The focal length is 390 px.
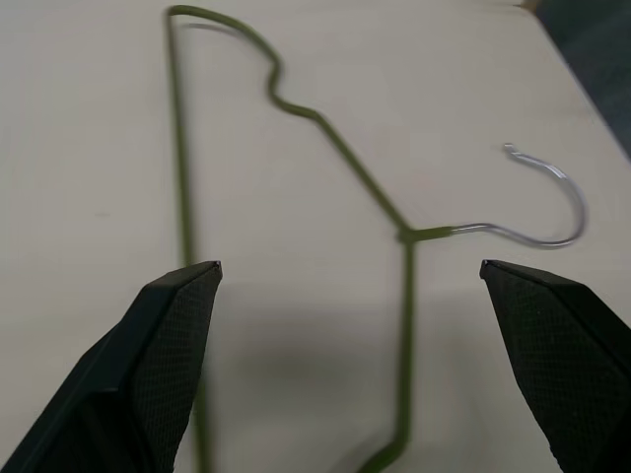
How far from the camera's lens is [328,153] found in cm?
15.3

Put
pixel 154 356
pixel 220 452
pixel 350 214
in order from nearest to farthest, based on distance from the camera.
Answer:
pixel 154 356 → pixel 220 452 → pixel 350 214

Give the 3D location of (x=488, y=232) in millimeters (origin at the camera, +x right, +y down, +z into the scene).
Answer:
(66, -2, 143)

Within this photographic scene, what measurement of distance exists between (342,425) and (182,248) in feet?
0.232

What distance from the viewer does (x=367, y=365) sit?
0.375ft

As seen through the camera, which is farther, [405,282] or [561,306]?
[405,282]

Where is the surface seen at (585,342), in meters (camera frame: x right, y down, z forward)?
(0.046, 0.018, 0.064)

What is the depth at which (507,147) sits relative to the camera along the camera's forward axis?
0.168 metres

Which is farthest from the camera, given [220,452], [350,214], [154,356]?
[350,214]

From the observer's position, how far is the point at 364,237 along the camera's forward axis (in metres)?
0.136

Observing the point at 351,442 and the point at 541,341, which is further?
the point at 351,442

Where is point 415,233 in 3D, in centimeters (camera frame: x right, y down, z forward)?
(3.8, -0.1, 14.0)

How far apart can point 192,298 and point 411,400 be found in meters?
0.072

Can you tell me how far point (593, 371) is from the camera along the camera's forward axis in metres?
0.063

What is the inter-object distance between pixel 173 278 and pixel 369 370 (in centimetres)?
6.5

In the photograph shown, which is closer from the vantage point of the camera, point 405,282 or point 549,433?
point 549,433

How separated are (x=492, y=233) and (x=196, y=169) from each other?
111mm

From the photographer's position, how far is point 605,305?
6.9cm

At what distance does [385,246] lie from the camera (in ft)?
0.447

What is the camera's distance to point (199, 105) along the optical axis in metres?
0.155

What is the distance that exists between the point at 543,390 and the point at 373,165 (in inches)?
3.91

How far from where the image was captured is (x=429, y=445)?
0.350 feet

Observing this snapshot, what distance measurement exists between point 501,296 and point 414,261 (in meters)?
0.044
